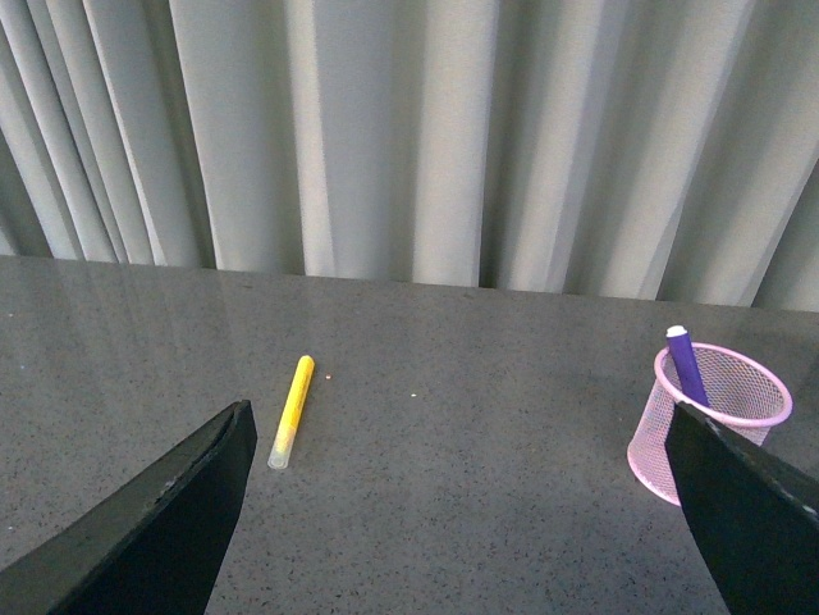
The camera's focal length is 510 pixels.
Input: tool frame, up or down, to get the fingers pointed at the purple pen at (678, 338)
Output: In the end effector's frame, pointing straight at the purple pen at (678, 338) requires the gripper to move down.
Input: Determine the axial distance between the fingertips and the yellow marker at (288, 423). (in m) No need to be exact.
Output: It's 0.25 m.
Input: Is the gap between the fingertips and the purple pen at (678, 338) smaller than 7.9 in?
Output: no
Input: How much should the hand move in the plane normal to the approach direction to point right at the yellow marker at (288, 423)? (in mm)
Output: The gripper should go 109 mm left and 221 mm down.
